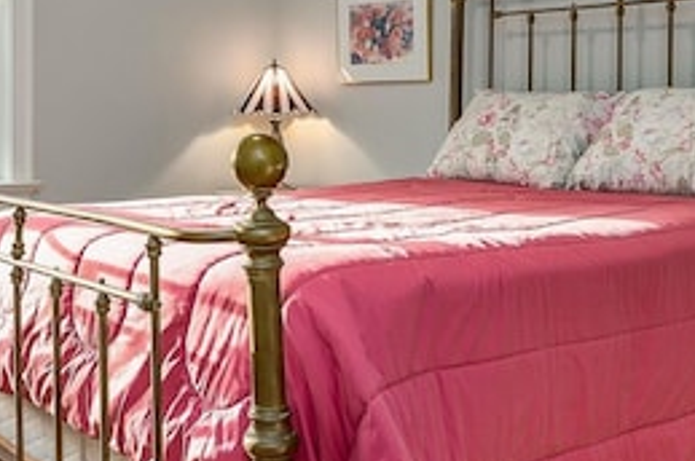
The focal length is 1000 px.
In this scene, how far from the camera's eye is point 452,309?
1.75 m

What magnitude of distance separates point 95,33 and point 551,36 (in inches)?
70.4

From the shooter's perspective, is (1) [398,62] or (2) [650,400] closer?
(2) [650,400]

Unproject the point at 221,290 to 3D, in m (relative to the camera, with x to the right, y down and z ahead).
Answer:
(-0.21, 0.10, 1.67)

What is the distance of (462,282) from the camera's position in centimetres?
178

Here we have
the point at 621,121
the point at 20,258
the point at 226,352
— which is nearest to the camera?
the point at 226,352

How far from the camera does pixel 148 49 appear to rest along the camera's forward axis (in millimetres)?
4162

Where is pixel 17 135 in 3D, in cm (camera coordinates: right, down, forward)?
(-129, -36, 376)

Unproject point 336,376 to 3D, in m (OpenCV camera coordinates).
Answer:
(-0.02, 0.22, 1.58)

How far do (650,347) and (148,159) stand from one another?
2600mm

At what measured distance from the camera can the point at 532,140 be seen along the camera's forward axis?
3255 mm

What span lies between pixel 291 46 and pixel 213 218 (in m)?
2.40

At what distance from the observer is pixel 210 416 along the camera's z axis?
1628mm

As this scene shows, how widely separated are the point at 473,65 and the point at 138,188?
58.4 inches

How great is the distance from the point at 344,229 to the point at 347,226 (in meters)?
0.05

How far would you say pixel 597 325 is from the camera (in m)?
2.01

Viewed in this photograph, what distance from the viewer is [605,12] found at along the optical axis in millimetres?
3428

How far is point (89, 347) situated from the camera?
1957 millimetres

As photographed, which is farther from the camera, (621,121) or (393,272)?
(621,121)

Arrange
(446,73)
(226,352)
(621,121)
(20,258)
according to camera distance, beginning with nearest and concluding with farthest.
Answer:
(226,352) < (20,258) < (621,121) < (446,73)

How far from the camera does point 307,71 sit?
14.8 feet

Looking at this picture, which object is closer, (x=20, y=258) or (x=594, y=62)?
(x=20, y=258)

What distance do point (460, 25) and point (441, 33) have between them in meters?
0.18
